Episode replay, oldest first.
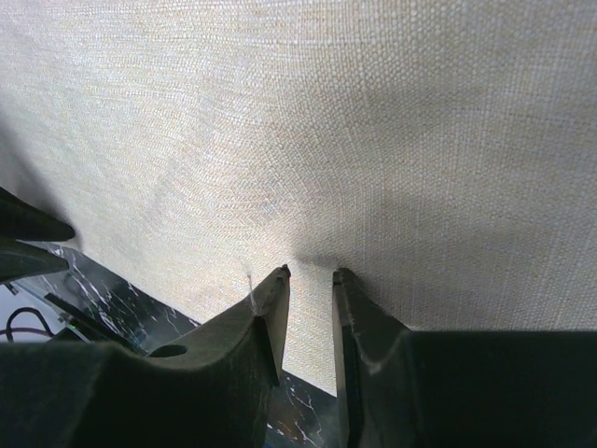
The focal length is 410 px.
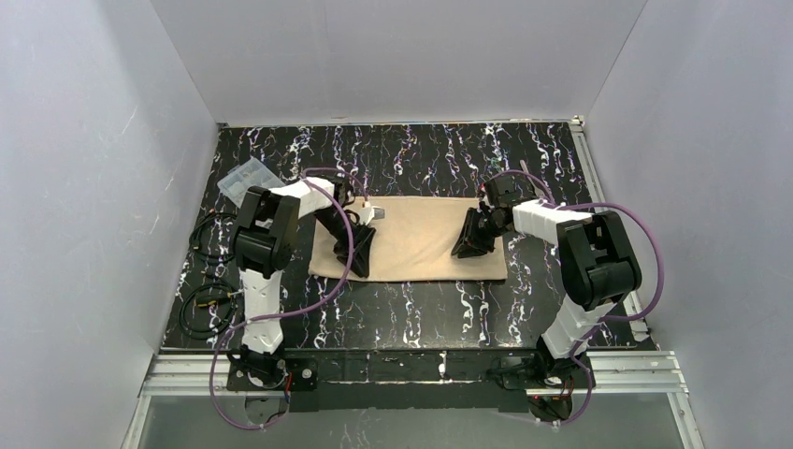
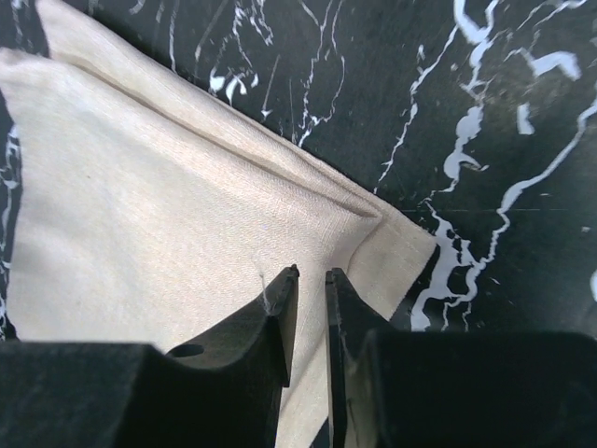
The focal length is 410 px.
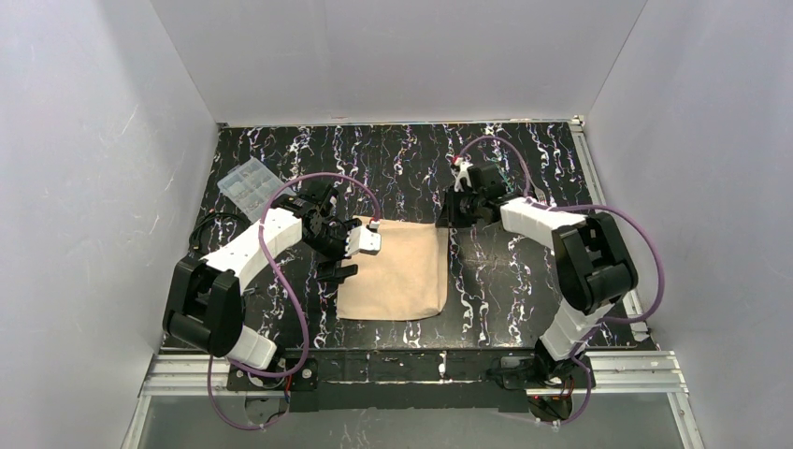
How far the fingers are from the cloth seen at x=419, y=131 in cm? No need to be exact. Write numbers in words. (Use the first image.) seven centimetres
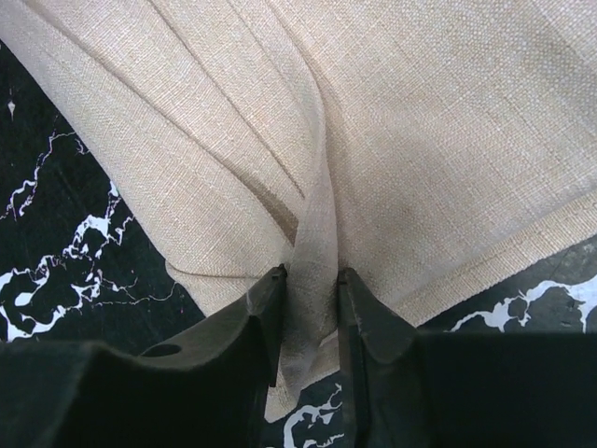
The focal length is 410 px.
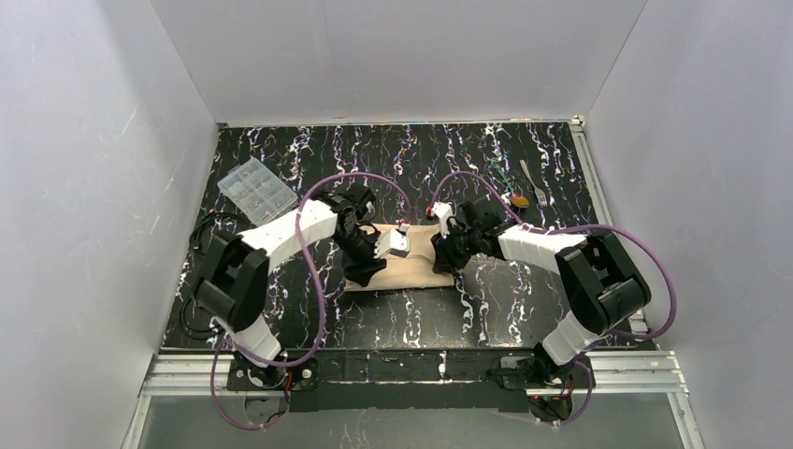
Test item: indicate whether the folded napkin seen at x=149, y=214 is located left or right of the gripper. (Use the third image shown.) left
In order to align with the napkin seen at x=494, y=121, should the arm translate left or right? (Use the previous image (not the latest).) right
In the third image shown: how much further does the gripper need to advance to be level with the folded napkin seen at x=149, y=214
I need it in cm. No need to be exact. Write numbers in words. eight centimetres
